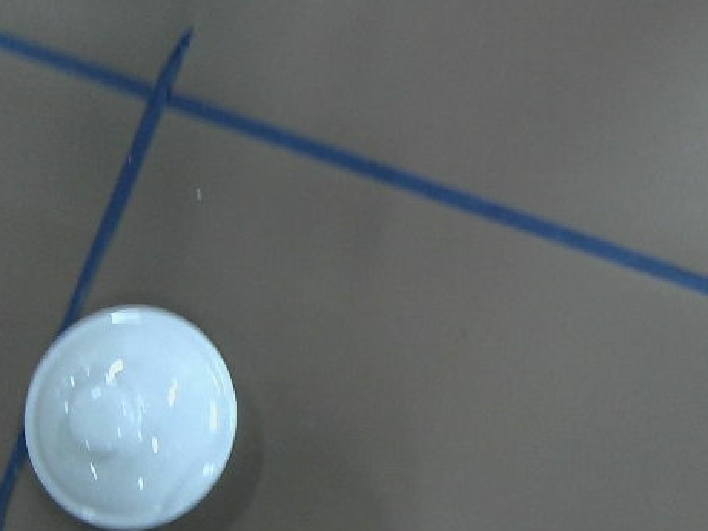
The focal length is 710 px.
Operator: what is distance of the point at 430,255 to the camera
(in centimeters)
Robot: 38.2 centimeters
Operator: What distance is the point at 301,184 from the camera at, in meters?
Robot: 0.395 meters
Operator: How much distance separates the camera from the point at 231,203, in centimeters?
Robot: 39.7 centimeters
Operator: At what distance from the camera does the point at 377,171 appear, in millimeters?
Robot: 393 millimeters
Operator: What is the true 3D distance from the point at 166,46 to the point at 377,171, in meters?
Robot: 0.139 meters
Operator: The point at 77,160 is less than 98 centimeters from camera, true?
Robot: yes
